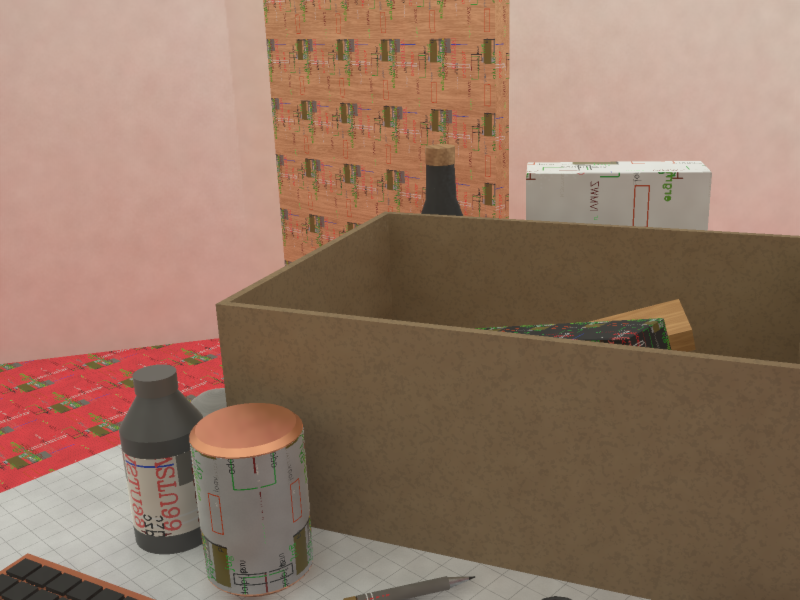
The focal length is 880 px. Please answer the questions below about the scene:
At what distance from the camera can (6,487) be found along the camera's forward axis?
2.29 metres

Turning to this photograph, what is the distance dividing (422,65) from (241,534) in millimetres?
1850

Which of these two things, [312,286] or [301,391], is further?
[312,286]

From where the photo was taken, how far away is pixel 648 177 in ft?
2.73

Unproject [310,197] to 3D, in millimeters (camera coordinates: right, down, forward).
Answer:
(-274, -314, 2689)

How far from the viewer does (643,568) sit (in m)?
0.56

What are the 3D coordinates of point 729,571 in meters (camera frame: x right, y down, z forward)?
(0.201, 0.166, 0.536)

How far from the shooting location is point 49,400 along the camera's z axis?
9.172ft

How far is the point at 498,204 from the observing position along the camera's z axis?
7.233 ft

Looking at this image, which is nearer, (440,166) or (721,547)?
(721,547)

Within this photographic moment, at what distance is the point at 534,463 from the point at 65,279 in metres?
2.81

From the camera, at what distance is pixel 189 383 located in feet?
9.46

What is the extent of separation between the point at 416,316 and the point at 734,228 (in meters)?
3.11

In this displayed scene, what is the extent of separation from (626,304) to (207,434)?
42.3cm

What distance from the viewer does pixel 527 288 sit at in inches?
33.29

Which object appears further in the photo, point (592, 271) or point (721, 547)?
point (592, 271)

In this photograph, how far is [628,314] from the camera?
2.499ft
